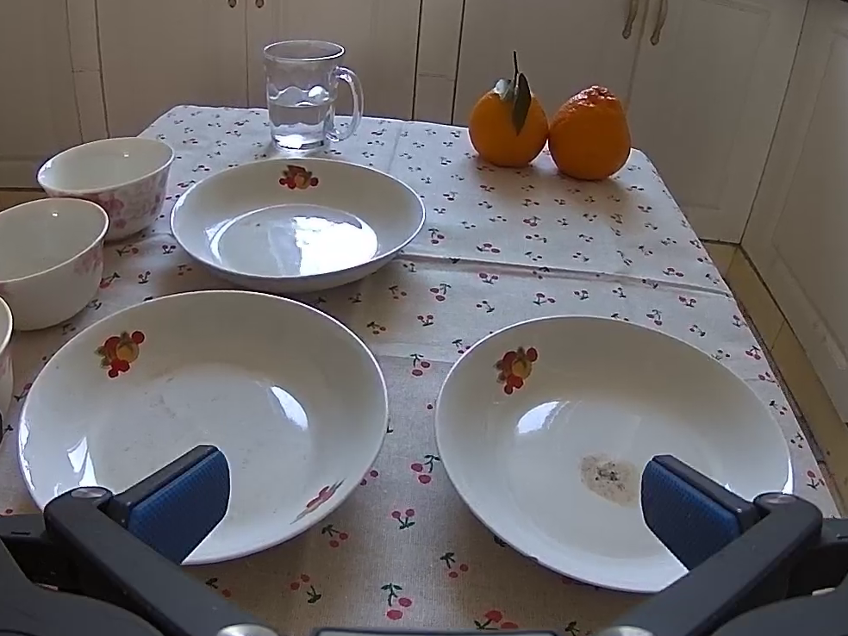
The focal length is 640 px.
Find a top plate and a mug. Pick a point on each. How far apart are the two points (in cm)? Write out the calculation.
Top plate: pixel (289, 227), depth ≈ 48.1 cm
Mug: pixel (303, 72), depth ≈ 56.5 cm
Gap across the image ≈ 15.9 cm
Depth gap = 56.5 - 48.1 = 8.4 cm
Distance = √(gap across the image² + depth gap²) = √(15.9² + 8.4²) = 18.0 cm
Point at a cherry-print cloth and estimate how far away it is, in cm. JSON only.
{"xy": [509, 247], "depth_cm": 50.0}
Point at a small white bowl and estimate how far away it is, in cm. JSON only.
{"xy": [35, 255], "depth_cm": 38.6}
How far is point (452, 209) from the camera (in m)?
0.54
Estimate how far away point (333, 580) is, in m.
0.25
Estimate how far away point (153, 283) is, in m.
0.41
